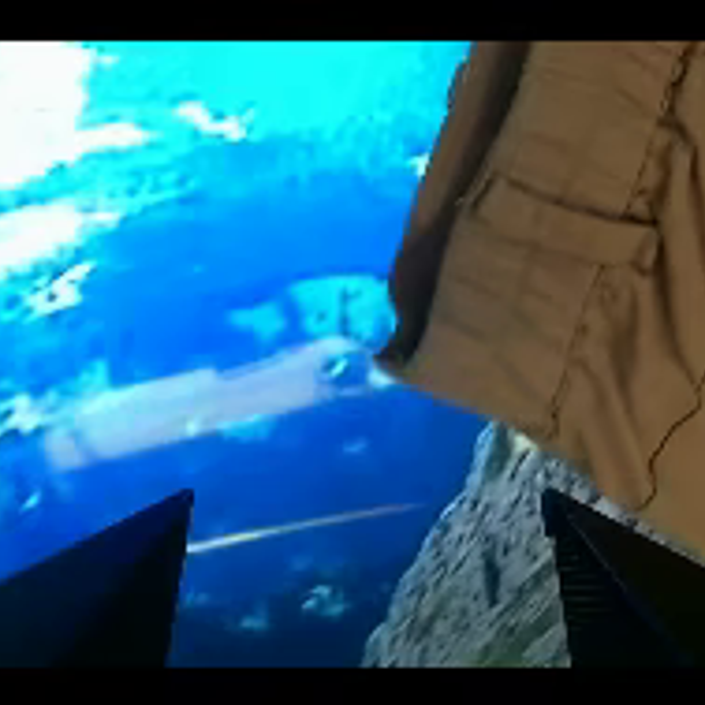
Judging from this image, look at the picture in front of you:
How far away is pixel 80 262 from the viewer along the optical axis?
0.633 ft

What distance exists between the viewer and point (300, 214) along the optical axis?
20.6 centimetres

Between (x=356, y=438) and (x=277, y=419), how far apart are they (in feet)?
0.072

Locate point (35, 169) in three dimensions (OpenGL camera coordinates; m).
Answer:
(-0.065, 0.038, -0.184)

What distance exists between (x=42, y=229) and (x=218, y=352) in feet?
0.156

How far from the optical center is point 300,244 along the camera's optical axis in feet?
0.684

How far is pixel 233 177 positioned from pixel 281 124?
0.052ft

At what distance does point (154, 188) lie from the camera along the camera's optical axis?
0.193 meters

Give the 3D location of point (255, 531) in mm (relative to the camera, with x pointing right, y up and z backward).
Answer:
(-24, -45, -225)

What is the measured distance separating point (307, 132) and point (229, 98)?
0.019 meters

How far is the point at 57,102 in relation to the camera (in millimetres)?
182

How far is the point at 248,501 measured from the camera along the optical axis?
223 mm

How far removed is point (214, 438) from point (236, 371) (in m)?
0.017

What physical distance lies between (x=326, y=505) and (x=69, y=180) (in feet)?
0.333

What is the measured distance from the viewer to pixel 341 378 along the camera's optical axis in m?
0.222

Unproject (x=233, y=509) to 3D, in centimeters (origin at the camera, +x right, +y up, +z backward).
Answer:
(-3.0, -3.9, -22.2)

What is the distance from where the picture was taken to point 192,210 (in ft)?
0.648

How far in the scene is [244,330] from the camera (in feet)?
0.688
